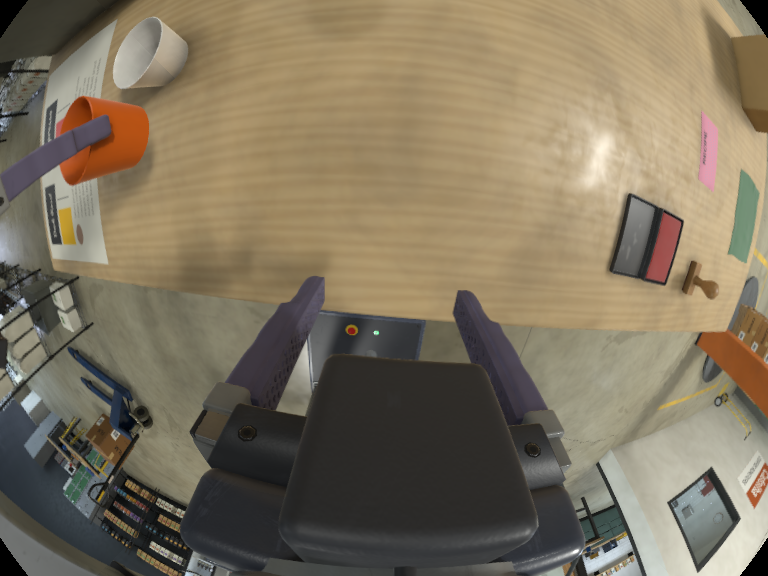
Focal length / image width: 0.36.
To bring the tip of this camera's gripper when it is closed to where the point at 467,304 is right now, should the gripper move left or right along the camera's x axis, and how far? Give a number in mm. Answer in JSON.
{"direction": "right", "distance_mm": 42}

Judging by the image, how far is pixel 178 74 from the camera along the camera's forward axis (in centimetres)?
19.4

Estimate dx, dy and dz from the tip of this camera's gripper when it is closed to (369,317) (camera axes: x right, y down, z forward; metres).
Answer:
(-0.060, 0.109, 0.891)

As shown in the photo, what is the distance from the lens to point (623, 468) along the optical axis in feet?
5.80

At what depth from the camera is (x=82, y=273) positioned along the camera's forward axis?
1.009 ft

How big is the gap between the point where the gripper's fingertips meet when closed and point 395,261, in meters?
0.13

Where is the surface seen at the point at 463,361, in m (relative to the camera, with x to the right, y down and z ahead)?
(0.444, 0.411, 1.463)

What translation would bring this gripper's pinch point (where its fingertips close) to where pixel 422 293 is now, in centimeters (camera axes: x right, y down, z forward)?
(3.9, 0.1, 13.6)

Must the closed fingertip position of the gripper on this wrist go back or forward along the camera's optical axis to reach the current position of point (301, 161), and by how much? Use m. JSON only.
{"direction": "forward", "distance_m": 0.080}

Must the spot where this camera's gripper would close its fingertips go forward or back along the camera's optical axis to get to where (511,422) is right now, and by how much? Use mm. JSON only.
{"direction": "back", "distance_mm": 91}

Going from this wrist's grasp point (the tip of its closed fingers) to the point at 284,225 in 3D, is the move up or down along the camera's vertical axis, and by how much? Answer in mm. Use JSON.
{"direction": "up", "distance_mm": 71}

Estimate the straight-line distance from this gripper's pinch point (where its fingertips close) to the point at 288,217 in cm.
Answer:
16.8

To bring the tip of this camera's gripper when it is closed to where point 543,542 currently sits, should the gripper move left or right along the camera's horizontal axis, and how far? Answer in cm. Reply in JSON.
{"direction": "right", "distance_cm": 2.6}

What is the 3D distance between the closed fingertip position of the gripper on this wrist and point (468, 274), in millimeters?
155

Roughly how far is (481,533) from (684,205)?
531 mm

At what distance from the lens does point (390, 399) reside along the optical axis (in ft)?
0.13

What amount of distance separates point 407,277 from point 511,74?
25.1 centimetres

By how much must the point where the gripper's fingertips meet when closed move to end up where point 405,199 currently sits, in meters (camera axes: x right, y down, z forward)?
(0.017, -0.092, 0.095)

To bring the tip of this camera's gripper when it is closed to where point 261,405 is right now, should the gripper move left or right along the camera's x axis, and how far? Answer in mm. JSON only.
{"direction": "left", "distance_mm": 43}

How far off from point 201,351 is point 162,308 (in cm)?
39.2
